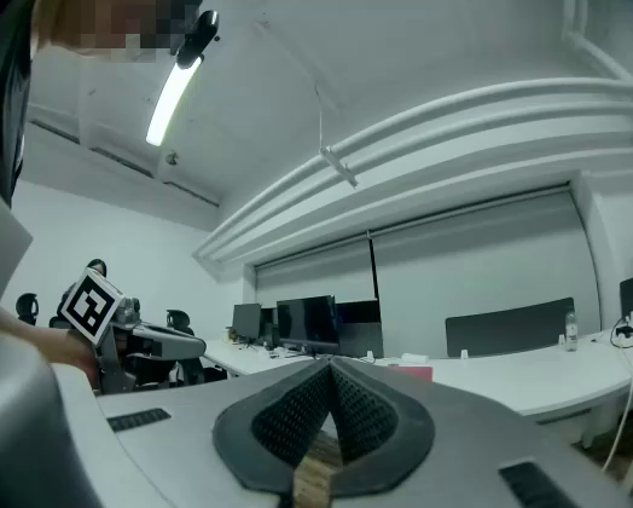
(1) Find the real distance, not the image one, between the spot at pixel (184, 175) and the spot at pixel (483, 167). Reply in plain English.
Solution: It's about 4.00 m.
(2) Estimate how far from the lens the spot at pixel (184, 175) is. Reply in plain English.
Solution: It's about 2.75 m away.
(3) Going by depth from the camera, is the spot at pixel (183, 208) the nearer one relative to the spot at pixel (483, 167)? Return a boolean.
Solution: False
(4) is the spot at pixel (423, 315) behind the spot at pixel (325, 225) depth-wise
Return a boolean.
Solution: False
